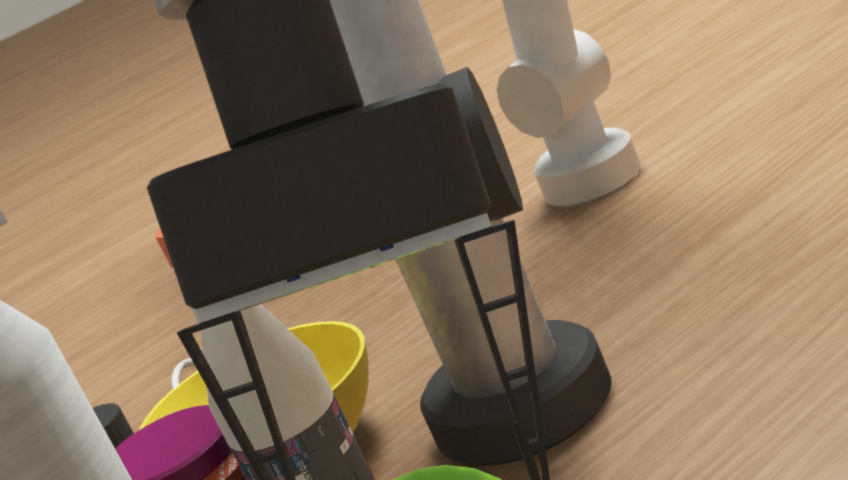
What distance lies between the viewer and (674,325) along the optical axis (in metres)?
0.888

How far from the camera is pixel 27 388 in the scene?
55.5 centimetres

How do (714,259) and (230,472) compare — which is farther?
(714,259)

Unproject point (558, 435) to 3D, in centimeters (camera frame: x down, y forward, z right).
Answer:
(11.5, 80.4, 7.9)

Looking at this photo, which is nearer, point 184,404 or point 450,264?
point 450,264

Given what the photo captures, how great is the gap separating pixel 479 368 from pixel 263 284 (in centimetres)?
36.2

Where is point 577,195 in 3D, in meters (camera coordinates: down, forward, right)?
(-0.037, 1.146, 0.128)

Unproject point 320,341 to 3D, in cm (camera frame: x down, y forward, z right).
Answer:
(7.2, 97.0, -7.3)

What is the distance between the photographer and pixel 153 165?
2.003 meters

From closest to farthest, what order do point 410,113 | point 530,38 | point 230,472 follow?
point 410,113, point 230,472, point 530,38

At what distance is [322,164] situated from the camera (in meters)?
0.467

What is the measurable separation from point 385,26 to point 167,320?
2.030 feet

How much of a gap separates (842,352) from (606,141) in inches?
16.60

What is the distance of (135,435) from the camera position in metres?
0.769

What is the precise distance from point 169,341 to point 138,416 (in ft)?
0.487

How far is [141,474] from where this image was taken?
28.24 inches

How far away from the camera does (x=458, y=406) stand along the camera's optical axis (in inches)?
32.51

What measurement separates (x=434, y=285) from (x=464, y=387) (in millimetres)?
72

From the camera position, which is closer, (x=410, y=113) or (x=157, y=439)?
(x=410, y=113)

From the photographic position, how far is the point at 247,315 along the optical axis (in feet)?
2.232

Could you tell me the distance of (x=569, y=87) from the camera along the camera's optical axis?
1117 mm

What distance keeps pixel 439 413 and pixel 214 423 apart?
0.151 metres

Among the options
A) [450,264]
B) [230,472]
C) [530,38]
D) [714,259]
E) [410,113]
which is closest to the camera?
[410,113]
